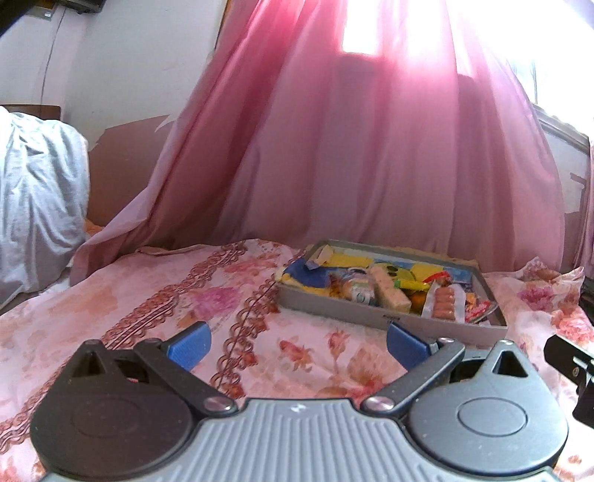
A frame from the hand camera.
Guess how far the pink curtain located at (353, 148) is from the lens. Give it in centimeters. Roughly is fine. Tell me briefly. Along the camera's viewing axis, the pink curtain located at (353, 148) is 65 cm out.
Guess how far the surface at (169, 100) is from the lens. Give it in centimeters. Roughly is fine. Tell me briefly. Along the camera's viewing axis, the surface at (169, 100) is 74 cm out.
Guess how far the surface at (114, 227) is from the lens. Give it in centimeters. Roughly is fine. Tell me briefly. Along the camera's viewing axis, the surface at (114, 227) is 46 cm out.
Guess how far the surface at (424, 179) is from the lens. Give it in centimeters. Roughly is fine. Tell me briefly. Along the camera's viewing axis, the surface at (424, 179) is 60 cm out.
